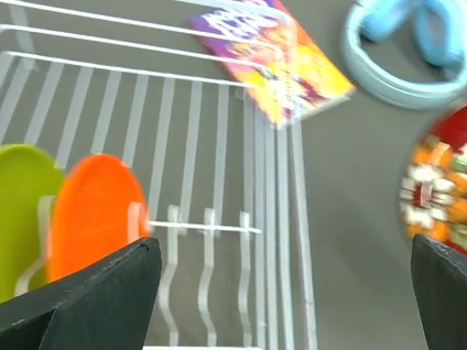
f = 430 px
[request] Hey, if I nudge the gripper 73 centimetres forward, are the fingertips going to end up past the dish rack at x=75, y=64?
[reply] Yes
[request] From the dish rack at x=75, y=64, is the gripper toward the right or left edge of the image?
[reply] Right
